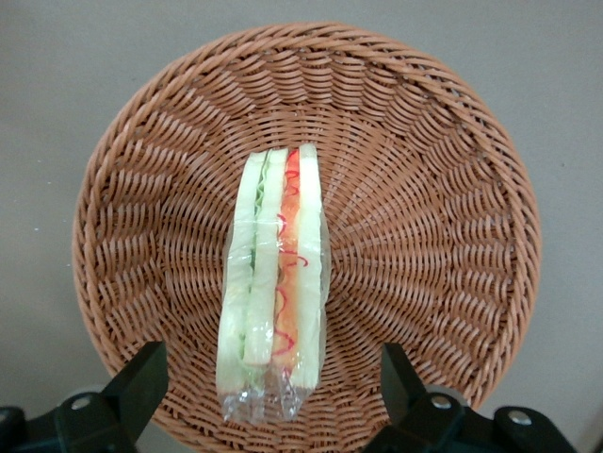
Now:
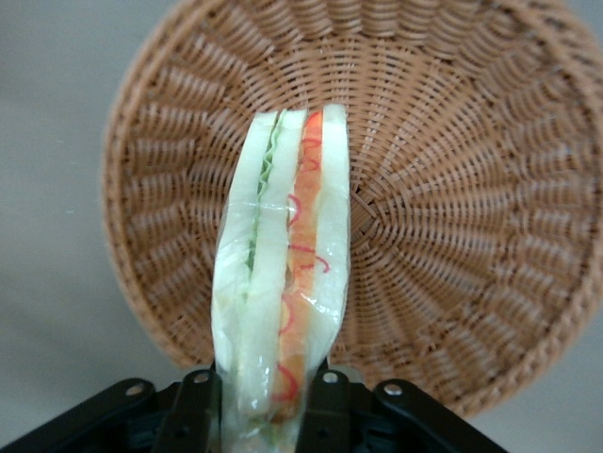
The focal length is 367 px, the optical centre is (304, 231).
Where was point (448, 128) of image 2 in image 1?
[398, 192]
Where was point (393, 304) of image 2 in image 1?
[340, 345]
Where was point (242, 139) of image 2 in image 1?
[217, 179]
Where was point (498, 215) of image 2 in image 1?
[437, 272]
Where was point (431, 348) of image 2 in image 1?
[372, 390]
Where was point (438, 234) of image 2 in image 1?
[384, 284]
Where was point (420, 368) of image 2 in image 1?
[361, 409]
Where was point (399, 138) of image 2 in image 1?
[356, 196]
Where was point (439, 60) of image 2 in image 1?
[394, 135]
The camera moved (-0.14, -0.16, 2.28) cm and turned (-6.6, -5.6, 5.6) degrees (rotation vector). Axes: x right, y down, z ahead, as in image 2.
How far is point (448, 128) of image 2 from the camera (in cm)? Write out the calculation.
Match in image 1: (398, 192)
Lens distortion: small
With the camera's turn undone = (398, 192) rotated by (6.6, 5.6, -5.6) degrees = (433, 135)
Disparity in x = 433 - 448 = -15 px
Pixels from centre = 433 - 304 = 129 px
Depth = (focal length × move right - pixels from centre × move ahead) / disparity = (367 × (-0.14) - 129 × 2.28) / (-15) = (-51.38 - 294.12) / (-15) = -345.5 / (-15) = 23.0 cm
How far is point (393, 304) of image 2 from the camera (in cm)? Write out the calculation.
Match in image 1: (340, 345)
Lens distortion: small
With the camera's turn undone = (340, 345) rotated by (6.6, 5.6, -5.6) degrees = (384, 296)
Disparity in x = 384 - 393 = -9 px, too small to triangulate
Depth ≈ 26.1 cm
